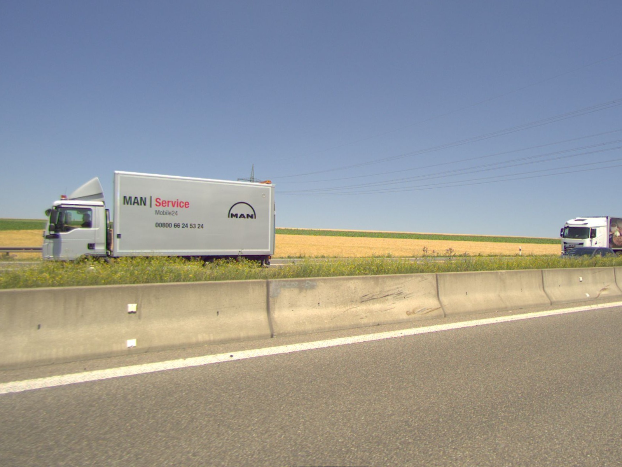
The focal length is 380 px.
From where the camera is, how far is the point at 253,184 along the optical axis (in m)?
14.2

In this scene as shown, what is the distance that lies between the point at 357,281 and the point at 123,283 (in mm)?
3558

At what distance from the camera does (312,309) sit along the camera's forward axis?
612 centimetres

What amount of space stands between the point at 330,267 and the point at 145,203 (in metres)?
8.21

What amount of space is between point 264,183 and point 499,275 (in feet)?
29.2

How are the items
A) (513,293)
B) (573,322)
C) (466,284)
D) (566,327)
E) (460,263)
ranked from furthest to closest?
1. (460,263)
2. (513,293)
3. (466,284)
4. (573,322)
5. (566,327)

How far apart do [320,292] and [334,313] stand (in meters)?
0.39

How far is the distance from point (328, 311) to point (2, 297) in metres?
4.12

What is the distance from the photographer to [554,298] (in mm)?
8969

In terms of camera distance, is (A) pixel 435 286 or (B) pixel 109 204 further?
(B) pixel 109 204

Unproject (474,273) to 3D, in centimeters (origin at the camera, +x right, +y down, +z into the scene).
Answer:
(351, 82, 800)

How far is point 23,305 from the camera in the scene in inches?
178

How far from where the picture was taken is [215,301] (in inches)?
217

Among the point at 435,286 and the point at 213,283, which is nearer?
the point at 213,283

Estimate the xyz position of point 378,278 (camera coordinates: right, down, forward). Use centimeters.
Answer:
(120, 78, 678)

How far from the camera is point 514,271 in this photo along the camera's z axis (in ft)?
28.2

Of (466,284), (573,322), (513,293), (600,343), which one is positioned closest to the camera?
(600,343)

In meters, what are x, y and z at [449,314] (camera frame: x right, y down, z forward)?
(2.65, 1.49, 7.18)

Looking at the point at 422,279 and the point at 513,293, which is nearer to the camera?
the point at 422,279

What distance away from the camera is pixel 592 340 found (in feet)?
17.7

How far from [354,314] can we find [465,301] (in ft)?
9.02

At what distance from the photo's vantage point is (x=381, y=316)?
21.6 feet

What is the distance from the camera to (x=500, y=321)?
6651 mm
